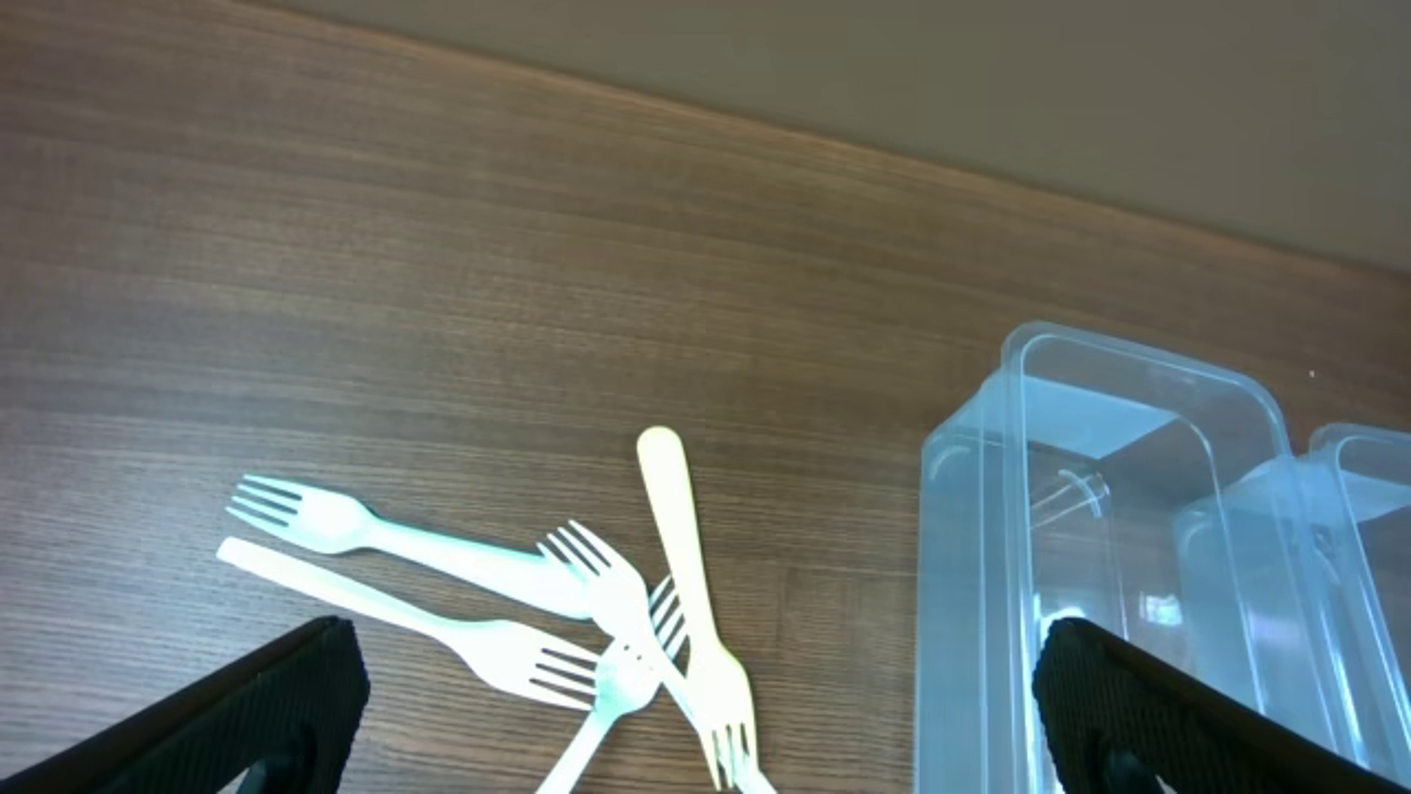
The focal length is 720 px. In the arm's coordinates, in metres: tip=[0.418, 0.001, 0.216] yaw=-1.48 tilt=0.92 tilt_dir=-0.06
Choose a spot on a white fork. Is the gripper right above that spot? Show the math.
White fork: pixel (629, 682)
Where the gripper would land: (596, 712)
Gap right in the image: about 0.013 m
Gap up in the image: about 0.012 m
Image right, in the arm's axes = (cos(yaw), sin(yaw)) = (cos(-1.48), sin(-1.48)) = (0.091, -0.996)
Image up, in the arm's axes = (-sin(yaw), cos(yaw)) = (0.996, 0.091)
Move = gap right * image right + gap up * image up = 0.013 * (0.091, -0.996) + 0.012 * (0.996, 0.091) = (0.013, -0.012) m
Goal = tip + move = (0.418, 0.001) + (0.013, -0.012) = (0.431, -0.011) m
Length of the move = sqrt(0.013^2 + (-0.012)^2) = 0.018 m
Lined up (within 0.02 m)? 0.018 < 0.02, so yes
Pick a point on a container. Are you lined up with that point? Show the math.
Container: pixel (1090, 459)
Where the gripper would land: (596, 712)
Gap right in the image: about 0.257 m
Gap up in the image: about 0.128 m
Image right, in the arm's axes = (cos(yaw), sin(yaw)) = (cos(-1.48), sin(-1.48)) = (0.091, -0.996)
Image up, in the arm's axes = (-sin(yaw), cos(yaw)) = (0.996, 0.091)
Move = gap right * image right + gap up * image up = 0.257 * (0.091, -0.996) + 0.128 * (0.996, 0.091) = (0.151, -0.244) m
Goal = tip + move = (0.418, 0.001) + (0.151, -0.244) = (0.569, -0.243) m
Length of the move = sqrt(0.151^2 + (-0.244)^2) = 0.287 m
Lined up (within 0.02 m)? 0.287 >= 0.02, so no
